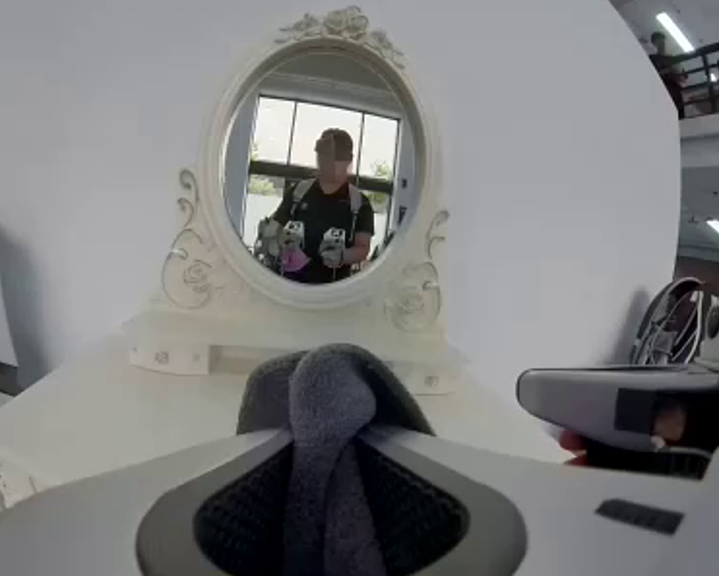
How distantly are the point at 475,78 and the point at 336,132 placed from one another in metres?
0.40

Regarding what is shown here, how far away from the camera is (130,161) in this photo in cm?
49.5

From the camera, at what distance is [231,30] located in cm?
48.8

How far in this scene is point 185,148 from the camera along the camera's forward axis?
20.54 inches

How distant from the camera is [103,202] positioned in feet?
1.62

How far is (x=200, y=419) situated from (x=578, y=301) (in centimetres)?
110.8

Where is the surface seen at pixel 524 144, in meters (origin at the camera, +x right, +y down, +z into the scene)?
(0.460, -0.388, 0.720)

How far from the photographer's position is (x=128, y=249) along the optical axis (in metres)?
0.53

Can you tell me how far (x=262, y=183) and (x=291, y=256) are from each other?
181 mm

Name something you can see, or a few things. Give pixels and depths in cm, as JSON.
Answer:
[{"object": "dark grey cloth", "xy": [330, 474], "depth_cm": 8.8}]

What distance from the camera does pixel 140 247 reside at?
1.759ft

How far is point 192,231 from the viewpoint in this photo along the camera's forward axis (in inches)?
21.89

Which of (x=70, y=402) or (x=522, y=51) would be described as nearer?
(x=70, y=402)

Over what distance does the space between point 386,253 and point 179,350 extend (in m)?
0.49

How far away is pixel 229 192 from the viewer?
587mm

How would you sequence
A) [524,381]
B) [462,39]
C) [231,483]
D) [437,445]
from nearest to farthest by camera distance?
[231,483] < [437,445] < [524,381] < [462,39]

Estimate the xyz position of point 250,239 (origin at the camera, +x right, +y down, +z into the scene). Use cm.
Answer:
(-24.1, -10.9, 61.8)

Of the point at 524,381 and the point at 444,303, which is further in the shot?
the point at 444,303
